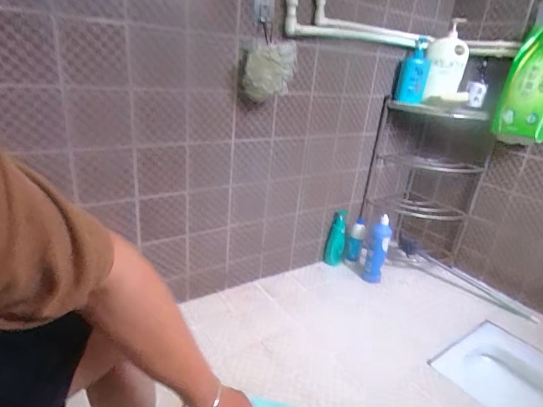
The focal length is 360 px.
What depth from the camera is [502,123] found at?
120.3 cm

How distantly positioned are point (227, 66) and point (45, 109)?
0.476 meters

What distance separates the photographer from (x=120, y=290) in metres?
0.370

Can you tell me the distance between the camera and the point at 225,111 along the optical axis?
42.95 inches

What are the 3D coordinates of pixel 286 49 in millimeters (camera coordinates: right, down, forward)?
(38, -392, 914)

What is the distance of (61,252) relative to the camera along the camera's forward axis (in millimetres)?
285

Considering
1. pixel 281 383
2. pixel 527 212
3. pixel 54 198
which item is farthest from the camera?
pixel 527 212

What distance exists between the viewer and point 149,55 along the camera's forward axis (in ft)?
2.992

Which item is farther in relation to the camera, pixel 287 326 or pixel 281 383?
pixel 287 326

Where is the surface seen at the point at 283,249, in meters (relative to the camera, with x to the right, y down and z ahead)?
(0.047, 0.181, 1.419)

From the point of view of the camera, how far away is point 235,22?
109.7 cm

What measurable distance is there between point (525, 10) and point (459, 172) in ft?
1.848

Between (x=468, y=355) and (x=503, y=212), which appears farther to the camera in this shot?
(x=503, y=212)

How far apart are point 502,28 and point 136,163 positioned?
117.8cm

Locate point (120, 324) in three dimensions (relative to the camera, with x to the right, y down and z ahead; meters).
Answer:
(-0.160, 0.129, 0.381)

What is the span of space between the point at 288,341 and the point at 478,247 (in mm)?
921

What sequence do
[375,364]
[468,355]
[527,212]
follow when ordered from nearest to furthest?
[375,364] → [468,355] → [527,212]

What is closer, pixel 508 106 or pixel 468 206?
pixel 508 106

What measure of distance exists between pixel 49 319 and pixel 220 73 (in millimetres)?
873

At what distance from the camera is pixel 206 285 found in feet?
4.136

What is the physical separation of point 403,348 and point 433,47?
1.006 metres

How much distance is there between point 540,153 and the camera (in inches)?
48.05

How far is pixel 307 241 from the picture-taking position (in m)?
1.504
